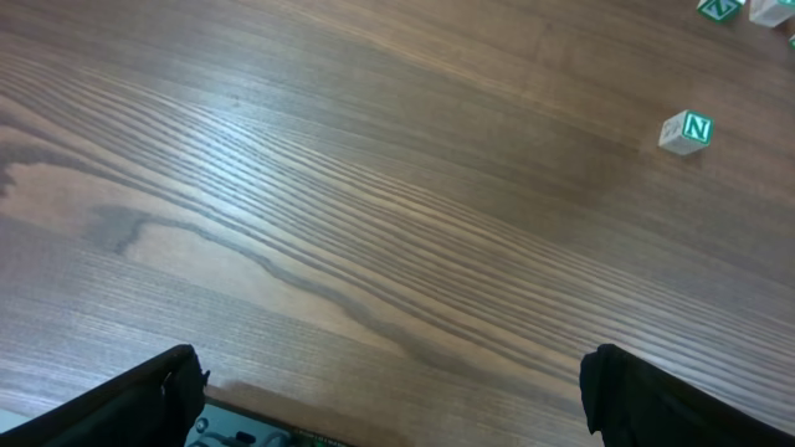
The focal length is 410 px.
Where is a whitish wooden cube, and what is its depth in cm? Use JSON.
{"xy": [686, 135], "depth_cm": 38.5}
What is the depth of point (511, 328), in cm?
37.1
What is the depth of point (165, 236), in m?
0.36
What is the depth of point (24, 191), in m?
0.36
